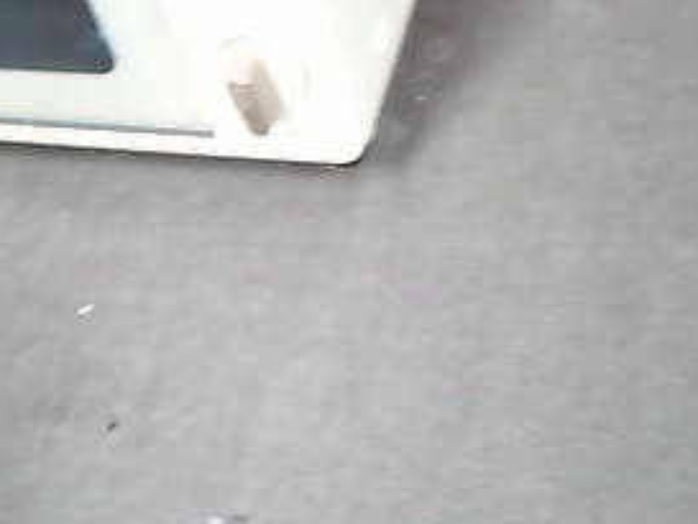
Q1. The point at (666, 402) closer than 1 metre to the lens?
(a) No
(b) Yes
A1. (b)

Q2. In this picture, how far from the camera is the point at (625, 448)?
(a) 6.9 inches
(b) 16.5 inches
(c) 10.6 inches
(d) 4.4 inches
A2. (b)

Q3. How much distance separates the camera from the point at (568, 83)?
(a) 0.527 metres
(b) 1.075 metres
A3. (a)

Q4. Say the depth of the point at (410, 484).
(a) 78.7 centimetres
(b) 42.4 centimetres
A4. (b)

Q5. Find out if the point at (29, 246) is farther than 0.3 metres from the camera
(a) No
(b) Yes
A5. (b)

